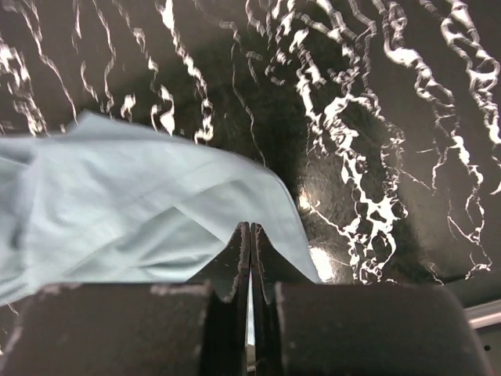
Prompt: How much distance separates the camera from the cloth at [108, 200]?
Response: 29 centimeters

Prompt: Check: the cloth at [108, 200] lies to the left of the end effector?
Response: Yes

